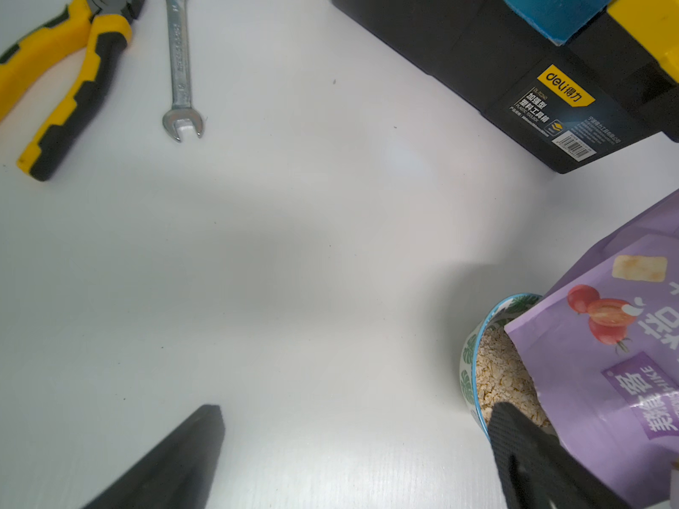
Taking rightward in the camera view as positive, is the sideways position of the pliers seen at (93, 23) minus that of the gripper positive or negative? Negative.
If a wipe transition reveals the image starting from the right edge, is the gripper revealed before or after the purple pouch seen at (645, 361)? After.
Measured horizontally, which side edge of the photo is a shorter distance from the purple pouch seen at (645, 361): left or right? Right.
